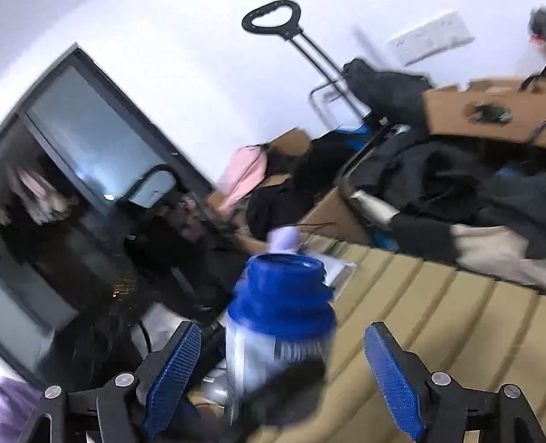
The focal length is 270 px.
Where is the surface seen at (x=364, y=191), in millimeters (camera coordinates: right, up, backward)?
(190, 64, -545)

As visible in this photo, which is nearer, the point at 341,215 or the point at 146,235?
the point at 341,215

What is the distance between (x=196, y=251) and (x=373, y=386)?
3.323 ft

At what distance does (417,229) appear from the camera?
14.81 inches

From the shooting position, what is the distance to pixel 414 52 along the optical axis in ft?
1.91

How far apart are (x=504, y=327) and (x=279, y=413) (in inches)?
9.09

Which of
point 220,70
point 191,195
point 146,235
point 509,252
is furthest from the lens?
point 220,70

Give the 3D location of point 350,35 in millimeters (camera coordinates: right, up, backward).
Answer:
(233, 598, -693)

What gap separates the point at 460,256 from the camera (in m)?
0.30

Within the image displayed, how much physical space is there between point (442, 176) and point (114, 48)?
211.9cm

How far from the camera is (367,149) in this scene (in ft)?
1.92

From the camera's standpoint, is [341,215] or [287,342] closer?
[287,342]

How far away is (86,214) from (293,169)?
9.497 feet

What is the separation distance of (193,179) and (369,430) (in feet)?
5.78

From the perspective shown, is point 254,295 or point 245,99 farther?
point 245,99

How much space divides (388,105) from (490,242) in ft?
1.39

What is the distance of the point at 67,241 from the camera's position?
252.8 cm

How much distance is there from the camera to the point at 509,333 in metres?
0.17

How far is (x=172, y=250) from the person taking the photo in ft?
3.74

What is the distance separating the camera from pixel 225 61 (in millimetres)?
1256

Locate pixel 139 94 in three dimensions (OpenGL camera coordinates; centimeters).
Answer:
(-89.6, 88.0, -154.9)

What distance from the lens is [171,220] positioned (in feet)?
3.89

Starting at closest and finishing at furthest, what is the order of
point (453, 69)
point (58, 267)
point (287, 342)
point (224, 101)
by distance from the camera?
point (287, 342) → point (453, 69) → point (224, 101) → point (58, 267)
